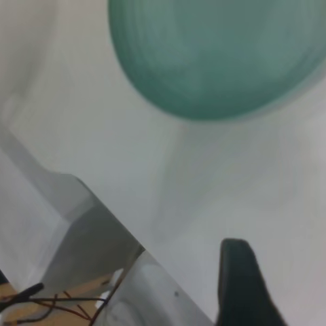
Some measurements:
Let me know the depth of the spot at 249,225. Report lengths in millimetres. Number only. 316
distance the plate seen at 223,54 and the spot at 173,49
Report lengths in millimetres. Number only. 44
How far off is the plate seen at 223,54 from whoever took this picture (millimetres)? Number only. 319
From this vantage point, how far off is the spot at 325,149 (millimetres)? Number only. 286
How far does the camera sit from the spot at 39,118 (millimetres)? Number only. 436
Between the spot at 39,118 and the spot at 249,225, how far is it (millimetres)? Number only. 249
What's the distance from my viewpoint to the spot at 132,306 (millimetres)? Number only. 696
